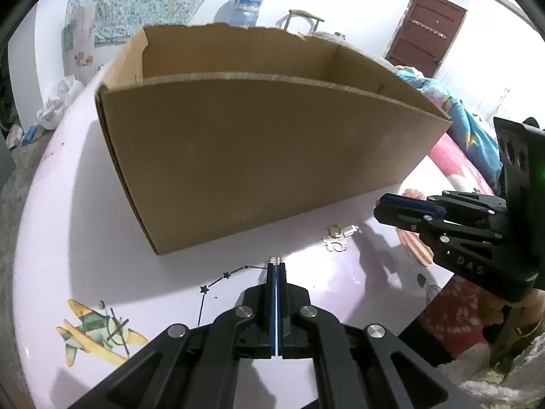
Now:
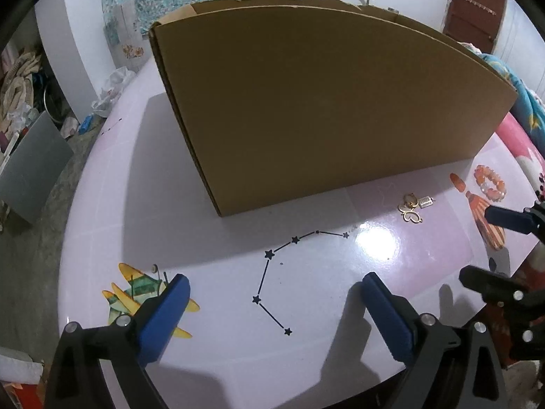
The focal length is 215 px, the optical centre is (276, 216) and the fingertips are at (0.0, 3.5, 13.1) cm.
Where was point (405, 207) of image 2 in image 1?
[329, 237]
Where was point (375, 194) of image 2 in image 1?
[301, 227]
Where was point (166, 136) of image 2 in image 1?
[107, 167]
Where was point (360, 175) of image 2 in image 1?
[286, 211]
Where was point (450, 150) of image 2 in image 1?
[377, 180]
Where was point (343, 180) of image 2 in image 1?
[270, 217]
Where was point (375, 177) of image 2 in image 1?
[301, 211]
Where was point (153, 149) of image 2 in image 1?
[93, 181]
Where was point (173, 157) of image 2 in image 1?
[112, 191]
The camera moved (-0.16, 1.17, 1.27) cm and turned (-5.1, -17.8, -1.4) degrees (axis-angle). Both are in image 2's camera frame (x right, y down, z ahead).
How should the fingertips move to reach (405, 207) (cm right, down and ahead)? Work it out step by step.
In image 1: (329, 237)
Lens distortion: too large to triangulate
Estimated depth ≈ 14.0 cm
Right of the camera ≈ 9.6 cm
Down from the camera ≈ -0.7 cm
Offset = (right, down, depth) - fingertips = (9.6, -0.7, 14.0) - (0.0, 3.5, 13.1) = (9.6, -4.2, 0.9) cm
Between the fingers? no
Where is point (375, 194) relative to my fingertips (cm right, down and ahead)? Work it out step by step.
In image 1: (301, 227)
Lens distortion: too large to triangulate
Estimated depth ≈ 14.4 cm
Right of the camera ≈ 7.2 cm
Down from the camera ≈ -1.6 cm
Offset = (right, down, depth) - fingertips = (7.2, -1.6, 14.4) - (0.0, 3.5, 13.1) = (7.2, -5.1, 1.3) cm
Between the fingers? no
